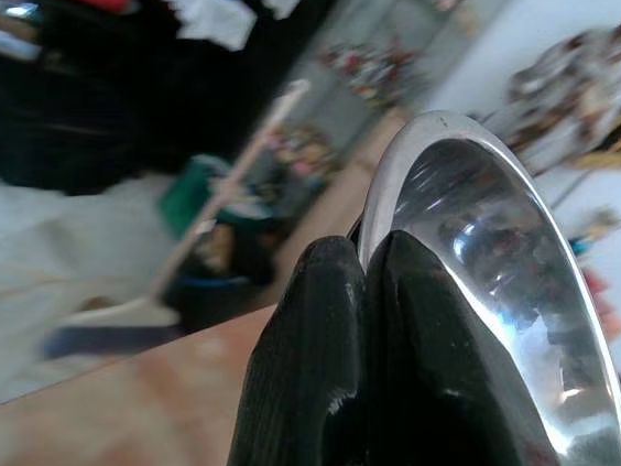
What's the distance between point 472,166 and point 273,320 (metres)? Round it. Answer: About 0.12 metres.
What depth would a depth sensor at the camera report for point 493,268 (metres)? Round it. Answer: About 0.19 metres.
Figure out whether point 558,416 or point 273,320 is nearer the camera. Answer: Point 273,320.
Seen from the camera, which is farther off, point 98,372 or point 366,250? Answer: Point 98,372.
